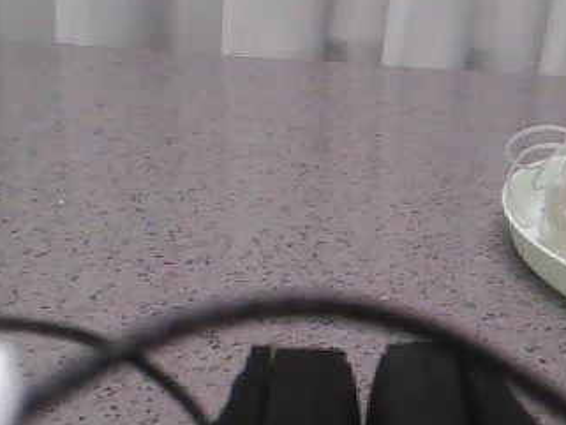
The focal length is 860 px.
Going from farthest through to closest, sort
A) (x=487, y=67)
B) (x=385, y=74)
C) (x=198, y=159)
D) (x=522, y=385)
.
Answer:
(x=487, y=67) > (x=385, y=74) > (x=198, y=159) > (x=522, y=385)

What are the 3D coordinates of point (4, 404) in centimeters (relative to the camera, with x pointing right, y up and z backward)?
(-8.3, -5.7, -27.0)

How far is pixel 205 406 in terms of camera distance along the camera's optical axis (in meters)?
0.270

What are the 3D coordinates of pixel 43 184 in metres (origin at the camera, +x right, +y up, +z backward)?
(-0.117, 0.014, -0.438)

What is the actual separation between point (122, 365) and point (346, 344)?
7.3 cm

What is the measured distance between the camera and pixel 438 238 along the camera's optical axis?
0.390 meters

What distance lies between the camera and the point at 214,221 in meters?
0.403

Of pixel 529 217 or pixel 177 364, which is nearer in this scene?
pixel 177 364

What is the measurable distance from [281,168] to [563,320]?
0.193m

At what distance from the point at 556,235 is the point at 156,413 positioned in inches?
7.52

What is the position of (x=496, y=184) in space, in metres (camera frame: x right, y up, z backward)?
(0.115, 0.015, -0.458)

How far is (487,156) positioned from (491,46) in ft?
0.857

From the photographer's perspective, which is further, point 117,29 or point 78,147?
point 117,29

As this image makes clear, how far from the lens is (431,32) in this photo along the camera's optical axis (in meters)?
0.696

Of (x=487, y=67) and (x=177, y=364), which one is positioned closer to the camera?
(x=177, y=364)

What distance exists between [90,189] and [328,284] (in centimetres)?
14.8

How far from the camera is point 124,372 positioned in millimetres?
287

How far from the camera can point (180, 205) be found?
1.375 ft

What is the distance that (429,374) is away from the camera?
11.0 centimetres

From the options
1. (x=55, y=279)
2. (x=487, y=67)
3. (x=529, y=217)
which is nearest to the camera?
(x=55, y=279)

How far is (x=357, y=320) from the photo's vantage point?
299 millimetres

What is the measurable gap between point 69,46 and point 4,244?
374mm

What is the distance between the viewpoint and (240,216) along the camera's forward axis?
0.410m
